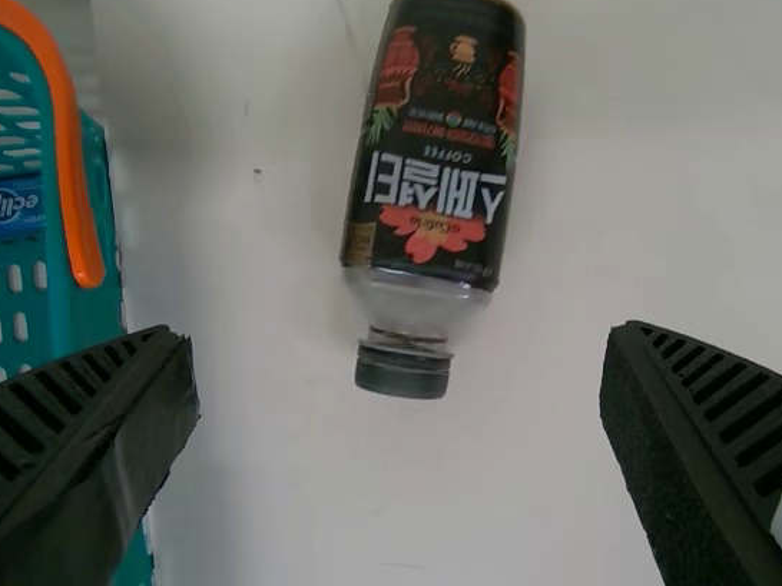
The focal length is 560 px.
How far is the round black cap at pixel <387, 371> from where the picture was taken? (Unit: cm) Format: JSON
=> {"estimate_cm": 22.4}
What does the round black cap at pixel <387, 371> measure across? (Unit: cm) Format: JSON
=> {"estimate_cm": 1.8}
